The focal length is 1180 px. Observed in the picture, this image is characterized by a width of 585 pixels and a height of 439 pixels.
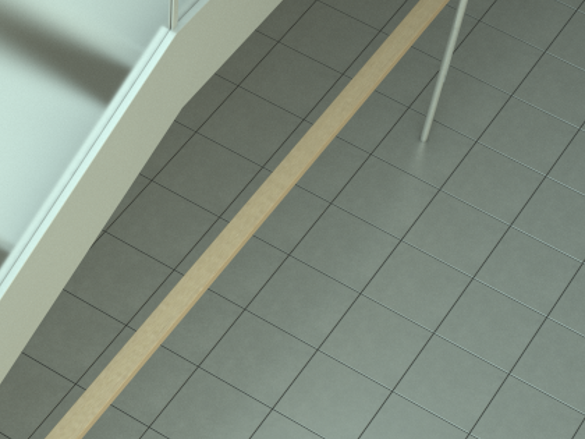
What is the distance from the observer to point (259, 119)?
5296 mm

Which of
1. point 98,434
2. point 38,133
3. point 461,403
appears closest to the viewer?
point 38,133

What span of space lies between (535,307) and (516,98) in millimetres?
1105

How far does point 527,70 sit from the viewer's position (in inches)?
223

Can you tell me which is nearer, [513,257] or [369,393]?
[369,393]

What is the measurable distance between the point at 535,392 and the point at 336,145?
4.51ft

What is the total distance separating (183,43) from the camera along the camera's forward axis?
3.08 meters

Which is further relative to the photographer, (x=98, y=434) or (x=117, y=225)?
(x=117, y=225)

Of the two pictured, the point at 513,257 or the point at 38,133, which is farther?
the point at 513,257

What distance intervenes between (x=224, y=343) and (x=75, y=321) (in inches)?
22.2

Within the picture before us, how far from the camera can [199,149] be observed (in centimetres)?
514

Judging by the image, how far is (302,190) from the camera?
5.06 meters

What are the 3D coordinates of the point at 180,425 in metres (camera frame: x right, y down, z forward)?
(-0.40, 0.70, 4.24)

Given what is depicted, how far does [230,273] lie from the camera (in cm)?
473

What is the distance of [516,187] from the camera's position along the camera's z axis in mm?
5194

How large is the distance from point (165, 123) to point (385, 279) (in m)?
1.82

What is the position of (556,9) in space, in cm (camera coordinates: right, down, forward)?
(116, -87, 594)

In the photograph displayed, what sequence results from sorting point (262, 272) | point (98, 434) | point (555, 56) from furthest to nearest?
point (555, 56)
point (262, 272)
point (98, 434)

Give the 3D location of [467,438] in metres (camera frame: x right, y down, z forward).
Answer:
(0.64, 0.77, 4.34)

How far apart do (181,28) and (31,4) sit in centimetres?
64

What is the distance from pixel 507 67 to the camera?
5661 millimetres

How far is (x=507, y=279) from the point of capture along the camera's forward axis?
16.0 feet

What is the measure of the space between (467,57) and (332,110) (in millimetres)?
1728
